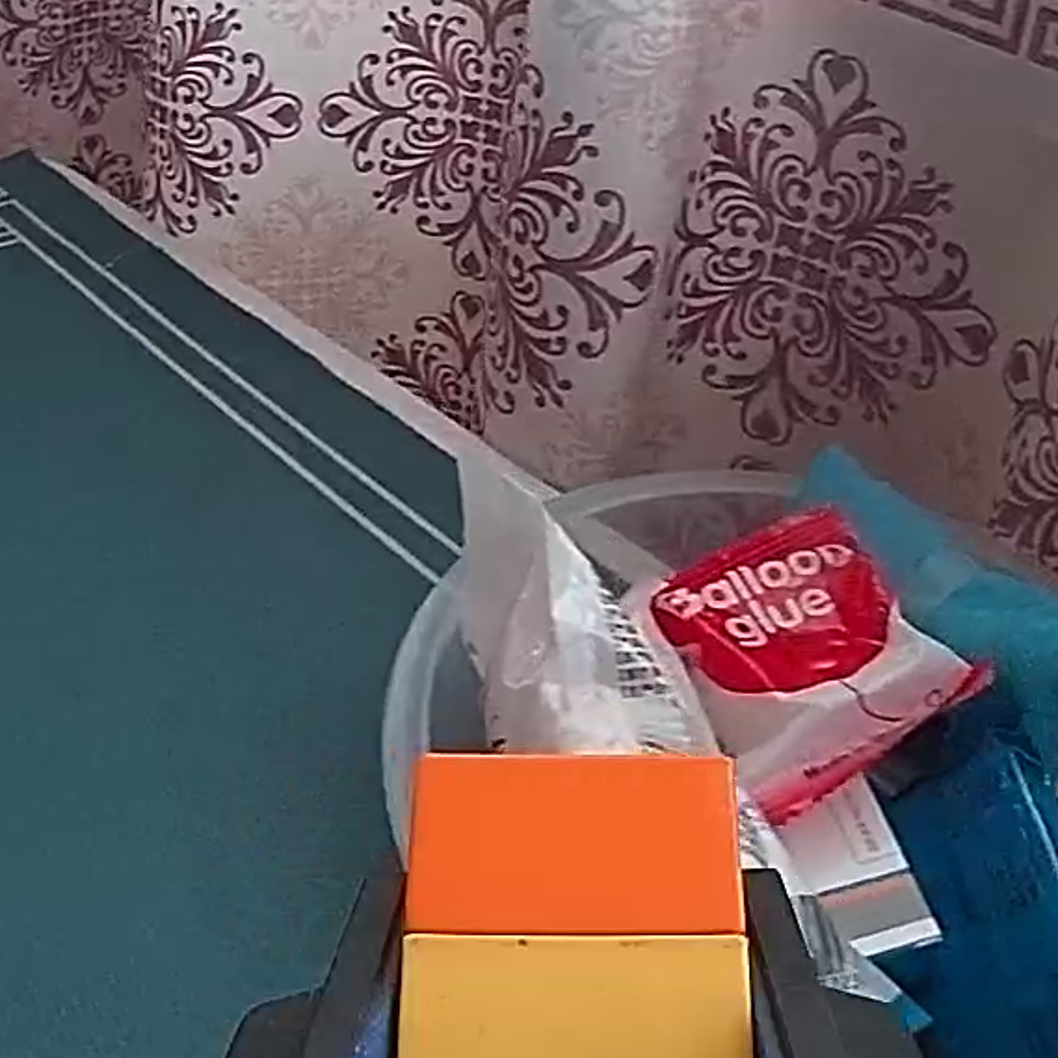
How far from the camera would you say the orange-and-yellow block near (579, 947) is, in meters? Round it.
0.10
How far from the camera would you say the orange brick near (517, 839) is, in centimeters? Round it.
11
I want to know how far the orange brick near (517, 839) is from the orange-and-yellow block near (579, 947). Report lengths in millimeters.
13
